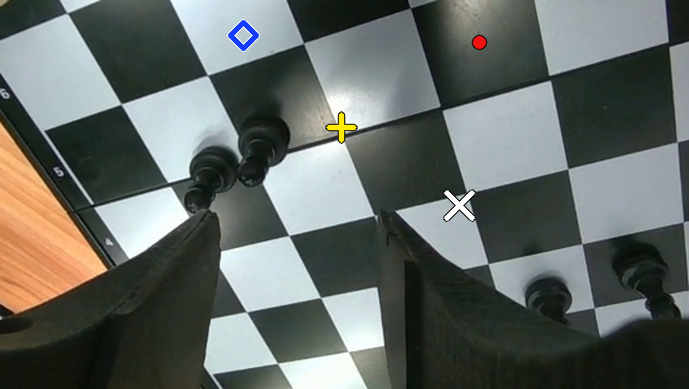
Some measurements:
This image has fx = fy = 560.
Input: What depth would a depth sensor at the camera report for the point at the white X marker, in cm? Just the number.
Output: 18.8
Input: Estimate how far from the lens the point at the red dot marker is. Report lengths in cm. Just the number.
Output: 15.5
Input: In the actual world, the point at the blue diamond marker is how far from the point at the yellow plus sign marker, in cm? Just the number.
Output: 4.1
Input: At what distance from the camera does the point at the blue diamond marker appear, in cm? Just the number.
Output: 15.8
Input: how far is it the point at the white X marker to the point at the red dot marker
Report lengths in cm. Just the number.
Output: 5.6
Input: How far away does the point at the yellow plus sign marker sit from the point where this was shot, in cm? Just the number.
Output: 17.4
